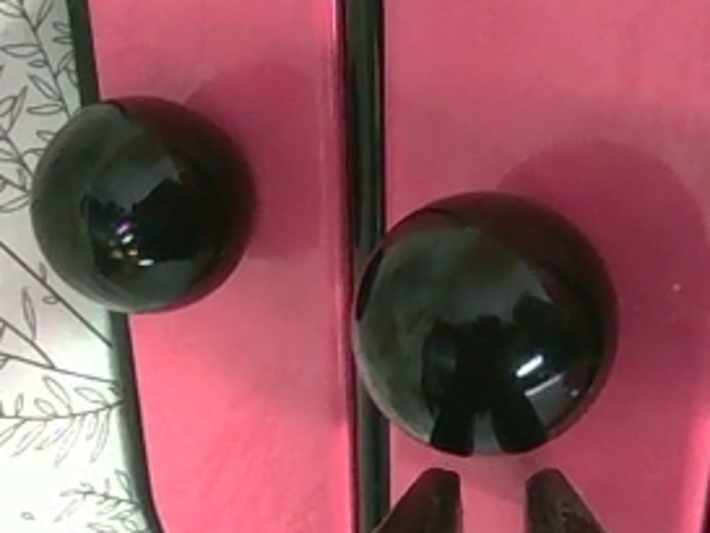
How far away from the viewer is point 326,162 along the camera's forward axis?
15.9 centimetres

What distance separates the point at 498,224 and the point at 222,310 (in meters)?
0.071

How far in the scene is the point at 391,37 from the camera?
0.474 ft

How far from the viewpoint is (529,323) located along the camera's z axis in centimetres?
12.2

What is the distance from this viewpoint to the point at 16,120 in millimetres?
187

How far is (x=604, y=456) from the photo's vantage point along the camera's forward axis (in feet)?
0.468

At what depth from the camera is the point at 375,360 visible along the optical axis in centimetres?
13.2

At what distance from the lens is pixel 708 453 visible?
0.133 meters

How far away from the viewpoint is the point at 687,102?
11.9 centimetres

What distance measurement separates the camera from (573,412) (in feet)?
0.419

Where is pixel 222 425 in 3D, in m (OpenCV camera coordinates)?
(-0.022, 0.028, 0.198)

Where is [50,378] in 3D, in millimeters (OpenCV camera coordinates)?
(-53, 20, 205)

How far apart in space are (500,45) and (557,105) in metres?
0.010

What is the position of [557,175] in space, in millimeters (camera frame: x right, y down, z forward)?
(24, -11, 133)

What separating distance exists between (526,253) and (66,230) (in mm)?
69

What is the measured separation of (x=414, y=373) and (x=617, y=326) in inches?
1.00
